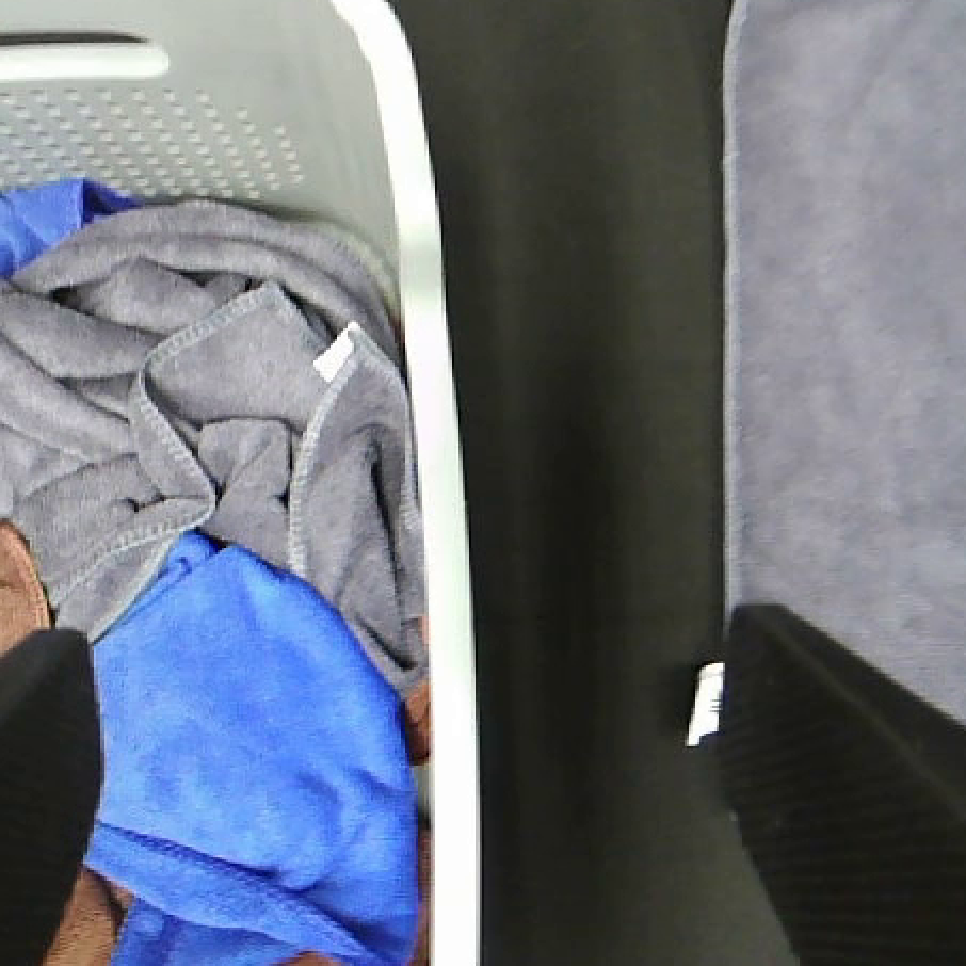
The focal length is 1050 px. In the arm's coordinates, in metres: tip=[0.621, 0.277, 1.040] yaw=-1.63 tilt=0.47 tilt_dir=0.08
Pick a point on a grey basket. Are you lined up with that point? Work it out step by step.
Grey basket: pixel (246, 77)
Going straight down, the gripper lands at: (424, 601)
Gap right in the picture ≈ -0.056 m
Gap up in the picture ≈ 0.154 m
Picture right, in the arm's axes = (cos(yaw), sin(yaw)) = (cos(-1.63), sin(-1.63)) = (-0.059, -0.998)
Picture up, in the arm's axes = (-sin(yaw), cos(yaw)) = (0.998, -0.059)
Move = gap right × picture right + gap up × picture up = -0.056 × (-0.059, -0.998) + 0.154 × (0.998, -0.059) = (0.157, 0.047) m
Target = tip + move = (0.621, 0.277) + (0.157, 0.047) = (0.778, 0.324) m
Length of the move = √(0.157² + 0.047²) = 0.164 m
Lined up (within 0.02 m)? 0.164 ≥ 0.02, so no
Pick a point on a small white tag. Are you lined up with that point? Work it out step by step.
Small white tag: pixel (702, 696)
Going straight down, the gripper lands at: (424, 601)
Gap right in the picture ≈ 0.105 m
Gap up in the picture ≈ -0.045 m
Picture right, in the arm's axes = (cos(yaw), sin(yaw)) = (cos(-1.63), sin(-1.63)) = (-0.059, -0.998)
Picture up, in the arm's axes = (-sin(yaw), cos(yaw)) = (0.998, -0.059)
Move = gap right × picture right + gap up × picture up = 0.105 × (-0.059, -0.998) + (-0.045) × (0.998, -0.059) = (-0.051, -0.102) m
Target = tip + move = (0.621, 0.277) + (-0.051, -0.102) = (0.570, 0.175) m
Length of the move = √((-0.051)² + (-0.102)²) = 0.114 m
Lined up (within 0.02 m)? 0.114 ≥ 0.02, so no
